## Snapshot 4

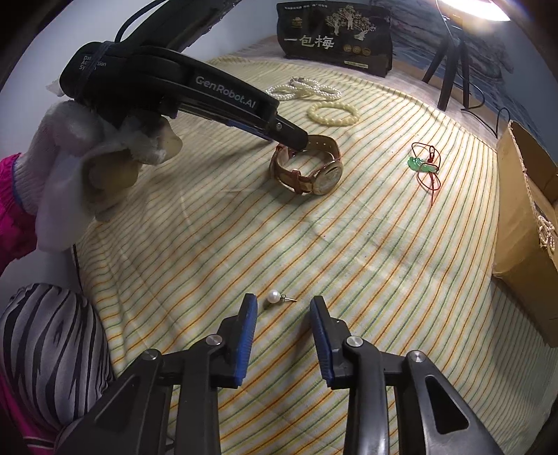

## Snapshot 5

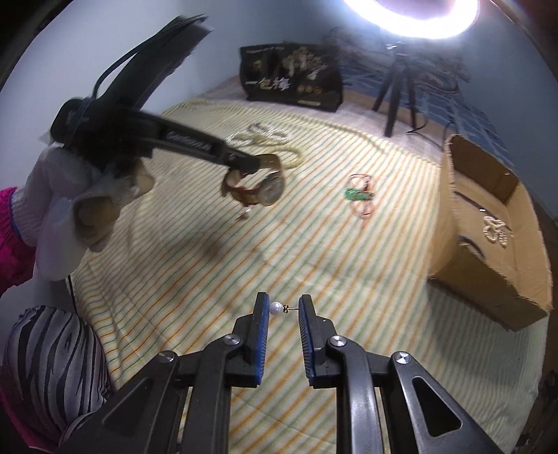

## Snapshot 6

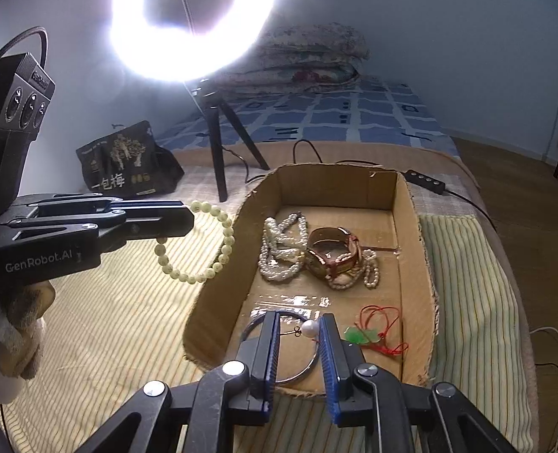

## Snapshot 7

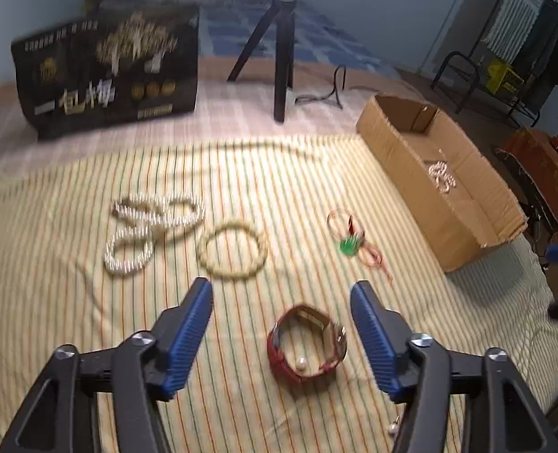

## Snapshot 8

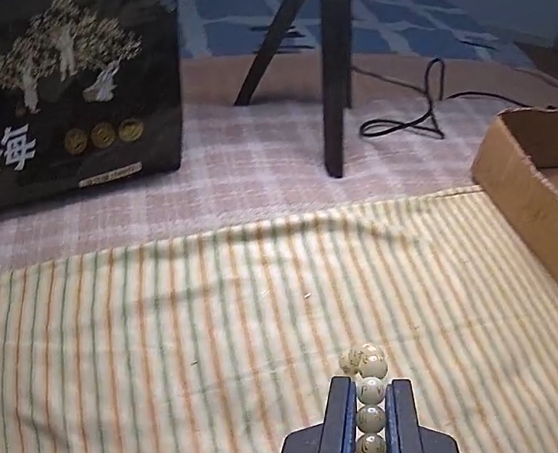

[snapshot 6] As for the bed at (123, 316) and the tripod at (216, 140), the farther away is the tripod.
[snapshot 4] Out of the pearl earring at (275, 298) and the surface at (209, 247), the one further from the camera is the surface at (209, 247).
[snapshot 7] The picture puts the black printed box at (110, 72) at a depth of 24 centimeters.
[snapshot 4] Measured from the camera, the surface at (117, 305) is 15 centimeters away.
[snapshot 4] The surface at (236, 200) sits 18 centimeters from the camera.
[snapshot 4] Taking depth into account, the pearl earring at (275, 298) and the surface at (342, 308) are 4 centimeters apart.
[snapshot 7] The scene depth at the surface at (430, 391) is 5 centimeters.
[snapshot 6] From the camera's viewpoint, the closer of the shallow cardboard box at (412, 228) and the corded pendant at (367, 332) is the corded pendant.
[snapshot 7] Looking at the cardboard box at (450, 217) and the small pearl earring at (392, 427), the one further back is the cardboard box.
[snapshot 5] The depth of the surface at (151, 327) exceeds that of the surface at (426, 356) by 3 centimeters.
